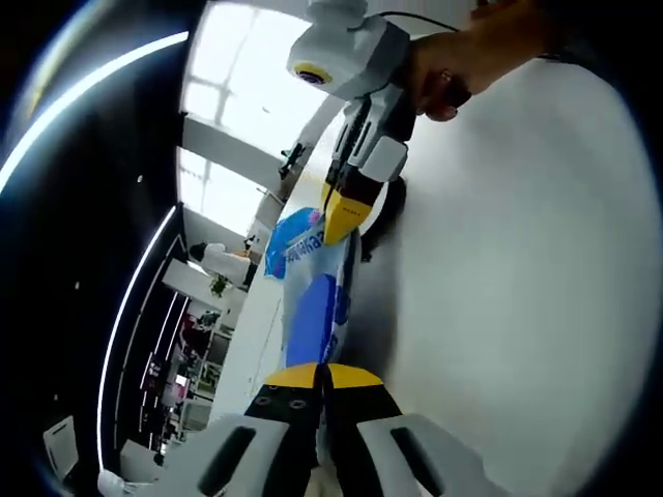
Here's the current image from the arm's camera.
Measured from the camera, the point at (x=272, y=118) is 2.065 m away.
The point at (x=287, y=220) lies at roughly 0.362 m from the camera.
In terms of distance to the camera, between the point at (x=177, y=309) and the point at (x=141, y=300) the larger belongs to the point at (x=177, y=309).
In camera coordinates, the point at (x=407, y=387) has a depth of 0.107 m.
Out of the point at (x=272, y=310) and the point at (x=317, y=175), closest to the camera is the point at (x=272, y=310).
